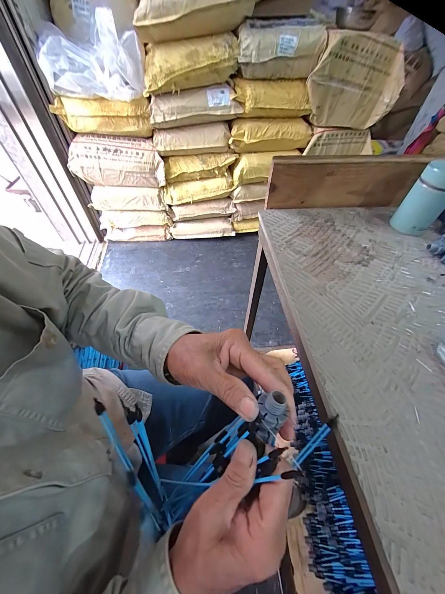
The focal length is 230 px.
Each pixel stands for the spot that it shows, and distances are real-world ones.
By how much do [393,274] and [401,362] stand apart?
0.539 ft

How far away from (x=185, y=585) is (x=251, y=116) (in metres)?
1.481

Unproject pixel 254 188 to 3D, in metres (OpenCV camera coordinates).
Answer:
(0.187, -0.632, 1.353)

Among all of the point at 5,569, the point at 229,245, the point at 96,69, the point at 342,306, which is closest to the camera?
the point at 5,569

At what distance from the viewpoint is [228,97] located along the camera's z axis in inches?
42.16

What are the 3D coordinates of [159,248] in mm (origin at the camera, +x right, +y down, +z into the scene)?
(-410, -320, 1517)

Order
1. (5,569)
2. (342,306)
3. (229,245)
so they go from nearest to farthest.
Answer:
(5,569)
(342,306)
(229,245)

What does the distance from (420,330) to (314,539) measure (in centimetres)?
58.4

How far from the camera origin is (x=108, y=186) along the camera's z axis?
126.9 centimetres

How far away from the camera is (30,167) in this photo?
115.0 centimetres

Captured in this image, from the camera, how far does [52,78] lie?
91.7 centimetres

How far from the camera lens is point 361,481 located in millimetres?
216

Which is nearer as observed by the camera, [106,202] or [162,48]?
[162,48]

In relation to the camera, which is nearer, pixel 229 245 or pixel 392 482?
pixel 392 482

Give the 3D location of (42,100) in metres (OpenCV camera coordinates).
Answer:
(-0.766, -0.834, 0.987)

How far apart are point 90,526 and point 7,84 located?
4.867ft

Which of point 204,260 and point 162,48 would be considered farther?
point 204,260

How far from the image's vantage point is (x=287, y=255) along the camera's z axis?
40.6 centimetres

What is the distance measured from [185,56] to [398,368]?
4.303 ft

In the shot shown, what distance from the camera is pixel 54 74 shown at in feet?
2.950

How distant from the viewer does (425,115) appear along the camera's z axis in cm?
158.6

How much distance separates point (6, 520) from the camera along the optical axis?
15.9 centimetres

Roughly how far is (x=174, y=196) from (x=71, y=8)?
31.94 inches
